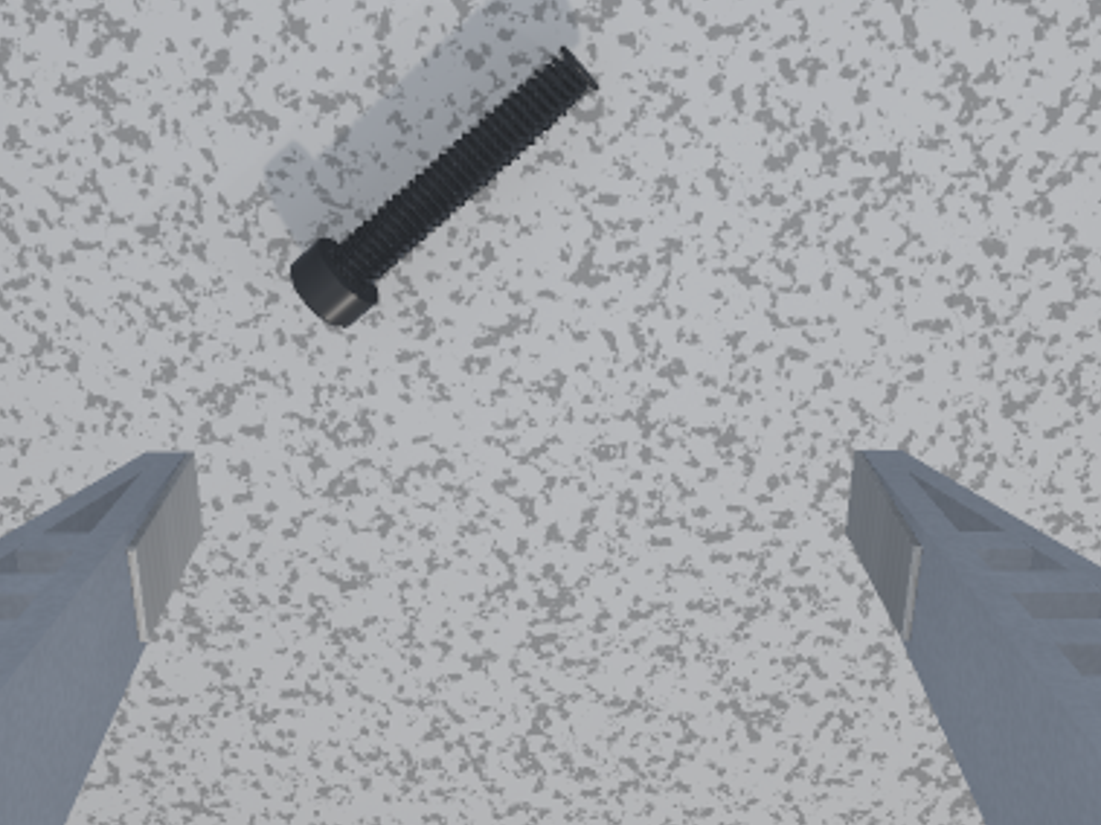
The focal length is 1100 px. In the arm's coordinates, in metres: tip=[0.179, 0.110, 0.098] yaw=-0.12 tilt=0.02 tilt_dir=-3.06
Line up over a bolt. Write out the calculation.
Bolt: pixel (434, 196)
Spot straight below the gripper: (530, 297)
Offset right in the image ≈ -0.016 m
Offset up in the image ≈ 0.022 m
Image right, in the arm's axes = (cos(yaw), sin(yaw)) = (cos(-0.12), sin(-0.12)) = (0.993, -0.120)
Image up, in the arm's axes = (-sin(yaw), cos(yaw)) = (0.120, 0.993)
Move = offset right × image right + offset up × image up = -0.016 × (0.993, -0.120) + 0.022 × (0.120, 0.993) = (-0.013, 0.024) m
Target = tip + move = (0.179, 0.110) + (-0.013, 0.024) = (0.166, 0.134) m
Distance to move = √((-0.013)² + 0.024²) = 0.027 m
Lined up to begin with (within 0.02 m)? 0.027 ≥ 0.02, so no
